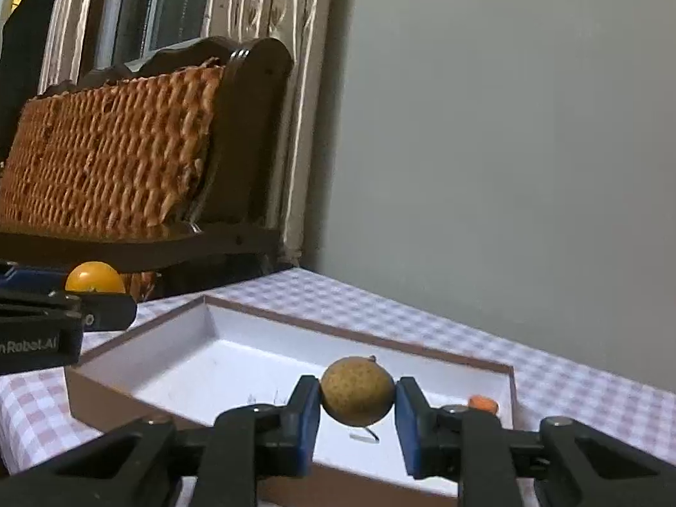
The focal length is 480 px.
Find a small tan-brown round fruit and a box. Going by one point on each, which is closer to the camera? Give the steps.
Small tan-brown round fruit: at (356, 388), depth ≈ 13.1 cm
Box: at (213, 356), depth ≈ 45.9 cm
Compare the depths: 13.1 < 45.9
Closer to the camera: small tan-brown round fruit
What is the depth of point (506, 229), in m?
0.641
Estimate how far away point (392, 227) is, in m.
0.758
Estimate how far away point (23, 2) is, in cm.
148.4
